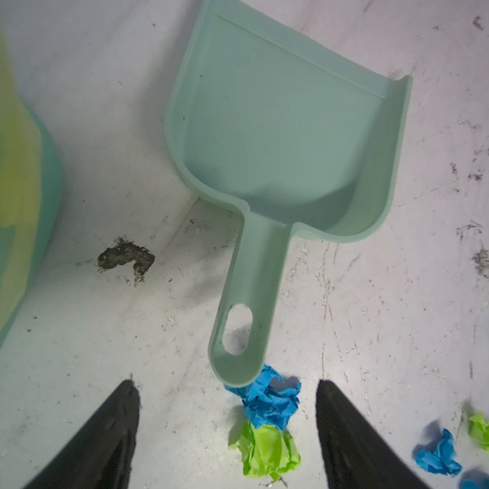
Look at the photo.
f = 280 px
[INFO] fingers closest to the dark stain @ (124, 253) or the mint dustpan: dark stain
